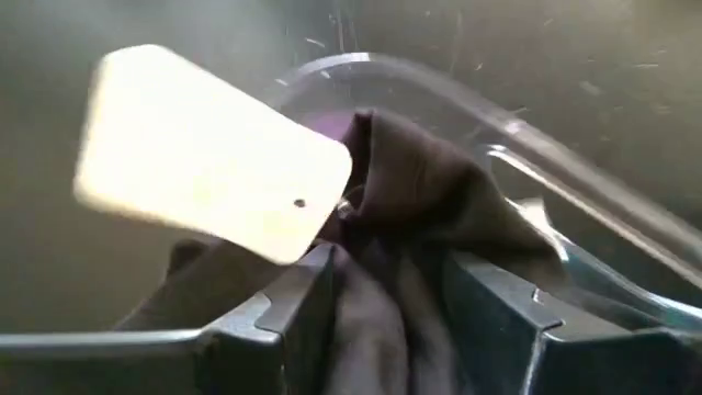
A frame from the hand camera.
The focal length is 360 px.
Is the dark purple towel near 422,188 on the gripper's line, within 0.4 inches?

No.

